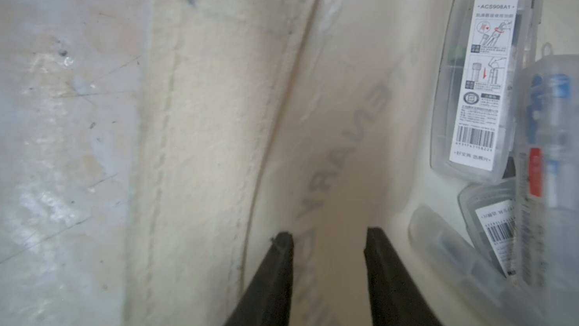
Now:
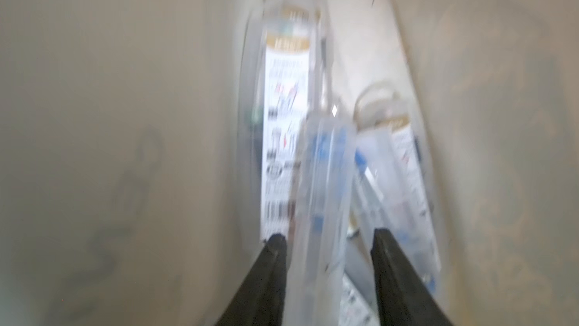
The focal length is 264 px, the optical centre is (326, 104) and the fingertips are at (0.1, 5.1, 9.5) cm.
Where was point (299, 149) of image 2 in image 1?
[499, 83]
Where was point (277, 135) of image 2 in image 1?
[477, 67]
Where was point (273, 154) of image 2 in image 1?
[472, 84]
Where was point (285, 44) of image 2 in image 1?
out of view
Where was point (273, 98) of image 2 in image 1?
[477, 35]
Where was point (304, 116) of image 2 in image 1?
[508, 54]
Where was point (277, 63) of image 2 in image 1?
[485, 6]
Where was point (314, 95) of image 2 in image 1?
[520, 39]
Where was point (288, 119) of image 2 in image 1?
[490, 54]
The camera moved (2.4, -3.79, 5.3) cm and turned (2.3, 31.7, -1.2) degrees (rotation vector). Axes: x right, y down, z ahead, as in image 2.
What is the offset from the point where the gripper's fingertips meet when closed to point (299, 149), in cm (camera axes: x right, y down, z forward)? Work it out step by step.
Same point in image 1: (499, 83)
Lens distortion: small, but non-square pixels can throw off triangulation
Estimated depth ≈ 17.0 cm
Right of the camera ≈ -1.7 cm
Down from the camera ≈ 2.7 cm
Offset = (right, down, depth) - fingertips = (-1.7, 2.7, 17.0) - (0.1, 5.1, 9.5) = (-1.8, -2.4, 7.5) cm
Is that point where the fingertips would close? no
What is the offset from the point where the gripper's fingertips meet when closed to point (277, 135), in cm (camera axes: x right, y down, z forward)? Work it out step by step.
Same point in image 1: (477, 67)
Lens distortion: small, but non-square pixels can throw off triangulation
Estimated depth ≈ 17.3 cm
Right of the camera = (x - centre x) · depth / focal length = (277 - 326) · 17.3 / 264 = -3.2 cm
Down from the camera = (y - centre y) · depth / focal length = (135 - 104) · 17.3 / 264 = 2.0 cm
Offset = (right, down, depth) - fingertips = (-3.2, 2.0, 17.3) - (0.1, 5.1, 9.5) = (-3.3, -3.1, 7.8) cm
Is that point where the fingertips would close? no
